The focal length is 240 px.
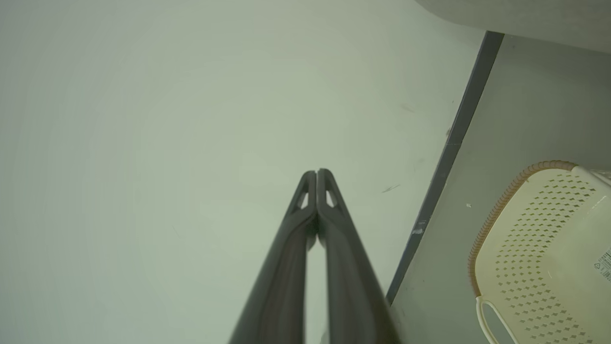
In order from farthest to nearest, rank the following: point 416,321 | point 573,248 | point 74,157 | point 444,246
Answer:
point 416,321, point 444,246, point 74,157, point 573,248

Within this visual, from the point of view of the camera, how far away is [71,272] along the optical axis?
62.9 cm

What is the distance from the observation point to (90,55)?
40.9cm

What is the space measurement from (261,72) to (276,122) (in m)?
0.101

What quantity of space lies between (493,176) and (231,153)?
1.884 ft

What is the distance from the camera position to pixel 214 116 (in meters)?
0.502

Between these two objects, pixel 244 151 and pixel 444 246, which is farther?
pixel 444 246

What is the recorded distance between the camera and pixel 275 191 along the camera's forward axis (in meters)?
0.625

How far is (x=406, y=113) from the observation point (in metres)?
0.568

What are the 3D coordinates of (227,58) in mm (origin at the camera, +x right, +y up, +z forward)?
(-141, 207, 451)

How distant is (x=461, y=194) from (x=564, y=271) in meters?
0.265

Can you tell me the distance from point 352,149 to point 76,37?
1.827ft

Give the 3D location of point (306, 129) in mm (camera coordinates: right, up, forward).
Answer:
(3, 95, 548)

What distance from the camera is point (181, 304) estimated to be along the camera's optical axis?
79.6 cm

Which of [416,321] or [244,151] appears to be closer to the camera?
[244,151]

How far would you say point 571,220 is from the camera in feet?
1.151

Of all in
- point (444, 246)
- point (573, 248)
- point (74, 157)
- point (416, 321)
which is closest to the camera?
point (573, 248)

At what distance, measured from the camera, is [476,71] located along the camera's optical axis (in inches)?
20.89

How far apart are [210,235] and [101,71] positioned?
1.440 feet

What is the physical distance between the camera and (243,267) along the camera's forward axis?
0.757 metres

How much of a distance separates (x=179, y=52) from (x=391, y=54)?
15.65 inches

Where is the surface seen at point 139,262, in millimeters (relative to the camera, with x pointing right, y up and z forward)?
(-474, -256, 663)
